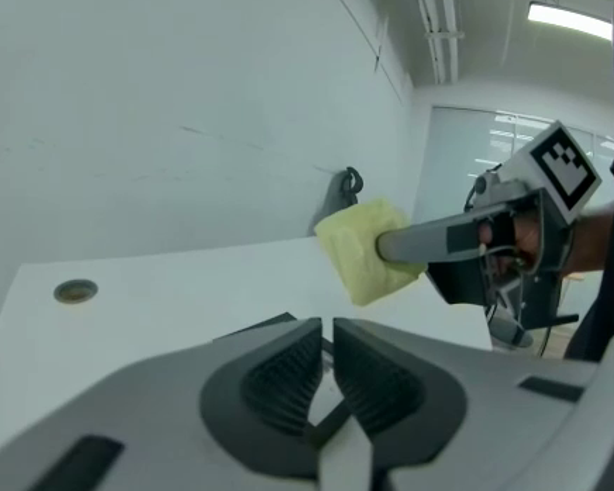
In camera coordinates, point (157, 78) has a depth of 42.4 cm.
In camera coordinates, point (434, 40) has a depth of 126.6 cm.
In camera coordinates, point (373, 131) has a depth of 152.3 cm.
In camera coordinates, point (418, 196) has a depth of 234.7 cm.
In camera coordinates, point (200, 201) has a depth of 68.2 cm.
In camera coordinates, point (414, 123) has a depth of 220.4 cm.
